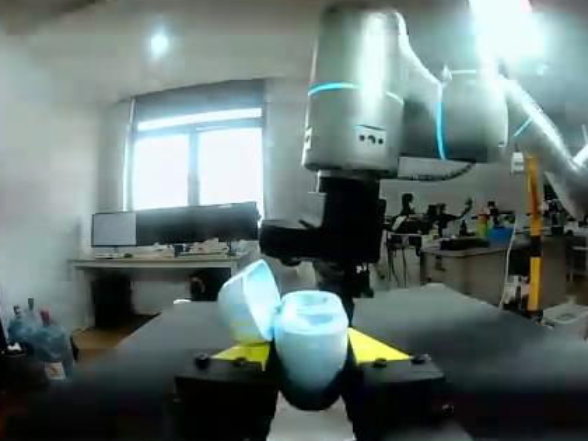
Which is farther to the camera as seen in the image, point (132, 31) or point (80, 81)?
point (80, 81)

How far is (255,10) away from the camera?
6.050 ft

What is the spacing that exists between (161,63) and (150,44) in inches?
12.60

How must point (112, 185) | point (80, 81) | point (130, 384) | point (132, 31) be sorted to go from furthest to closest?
point (112, 185) → point (80, 81) → point (132, 31) → point (130, 384)

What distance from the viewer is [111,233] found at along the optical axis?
8.102ft

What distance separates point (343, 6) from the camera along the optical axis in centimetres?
23.3

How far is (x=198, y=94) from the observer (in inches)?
113.56

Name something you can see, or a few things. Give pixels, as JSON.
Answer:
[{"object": "open earbud case", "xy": [297, 326]}]

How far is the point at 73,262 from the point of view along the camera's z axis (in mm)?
2167

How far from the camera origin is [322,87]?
251 millimetres

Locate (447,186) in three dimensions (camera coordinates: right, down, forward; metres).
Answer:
(1.596, -0.354, 2.771)

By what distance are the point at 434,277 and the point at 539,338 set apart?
1469mm

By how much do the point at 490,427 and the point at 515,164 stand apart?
981 millimetres

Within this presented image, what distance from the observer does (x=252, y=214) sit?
250.8 cm

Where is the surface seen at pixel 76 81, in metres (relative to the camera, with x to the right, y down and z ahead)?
(-2.262, -1.410, 2.162)

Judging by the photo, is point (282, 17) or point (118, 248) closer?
point (282, 17)

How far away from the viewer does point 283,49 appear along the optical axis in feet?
7.917

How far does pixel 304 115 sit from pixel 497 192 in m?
2.306
